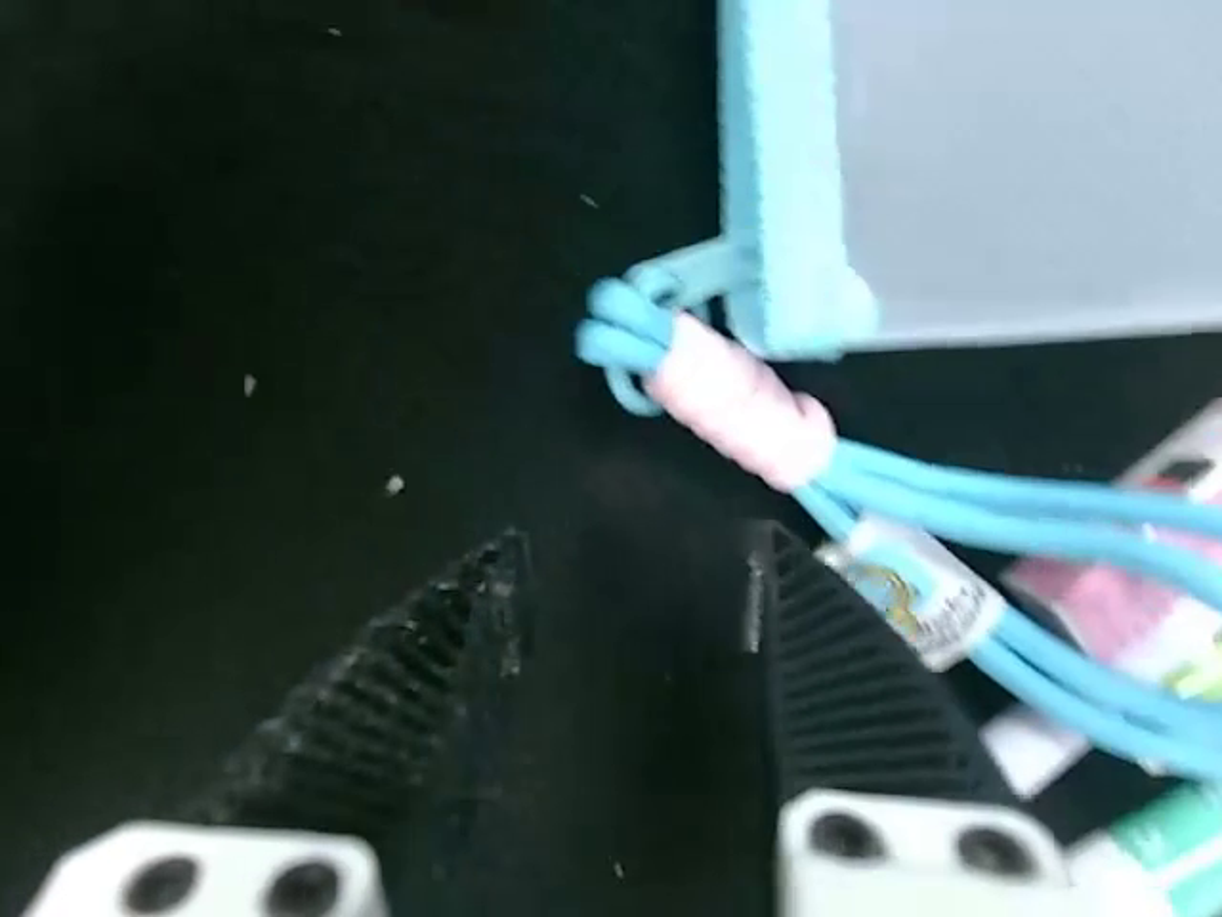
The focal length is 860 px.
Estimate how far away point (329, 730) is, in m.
0.093
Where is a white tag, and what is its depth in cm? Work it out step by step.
Pixel: (940, 606)
Endpoints: (858, 524), (974, 642)
Span in pixels = sqrt((974 - 858)**2 + (642 - 524)**2) = 165 px
Real span ~ 2.9 cm
Depth = focal length * real span / span in pixels = 860 * 2.9 / 165 = 15.1 cm
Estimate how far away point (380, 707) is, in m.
0.097
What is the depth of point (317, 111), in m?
0.139
